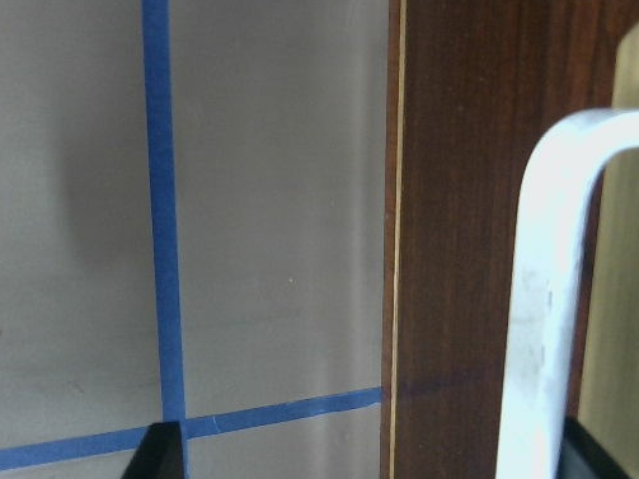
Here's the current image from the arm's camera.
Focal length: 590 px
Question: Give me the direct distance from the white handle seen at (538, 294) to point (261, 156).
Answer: 156 millimeters

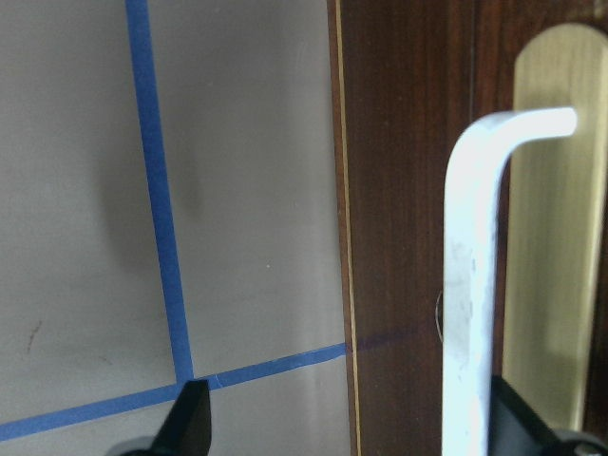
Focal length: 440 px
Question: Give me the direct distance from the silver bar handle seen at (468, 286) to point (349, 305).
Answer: 174 millimeters

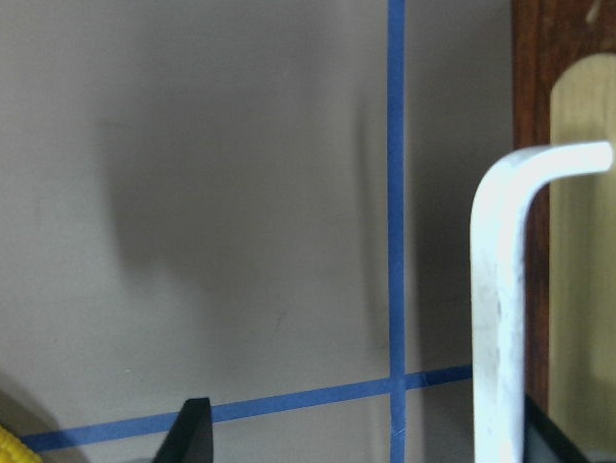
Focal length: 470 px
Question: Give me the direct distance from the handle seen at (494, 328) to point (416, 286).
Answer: 157 millimeters

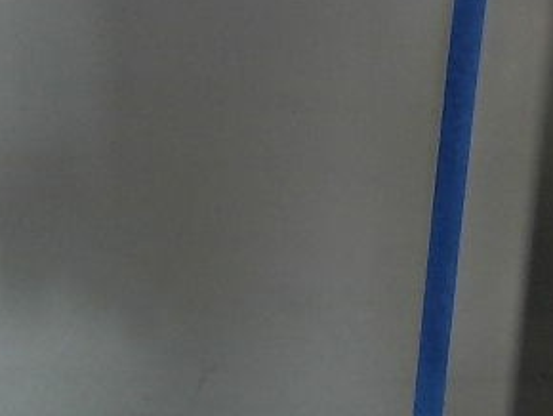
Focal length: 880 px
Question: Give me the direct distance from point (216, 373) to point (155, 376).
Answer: 18 millimeters

